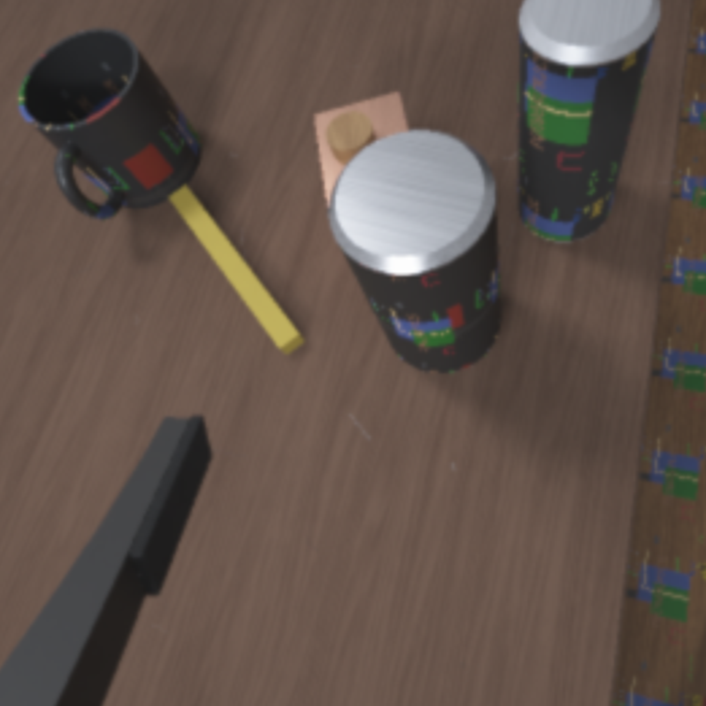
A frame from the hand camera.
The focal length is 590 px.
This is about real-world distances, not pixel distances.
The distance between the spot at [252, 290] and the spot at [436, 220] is 7 in.
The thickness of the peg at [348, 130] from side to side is 1 in.
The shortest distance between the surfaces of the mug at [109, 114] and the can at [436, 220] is 7 in.
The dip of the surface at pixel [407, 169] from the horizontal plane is 0°.
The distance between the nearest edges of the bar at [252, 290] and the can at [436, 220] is 2 in.
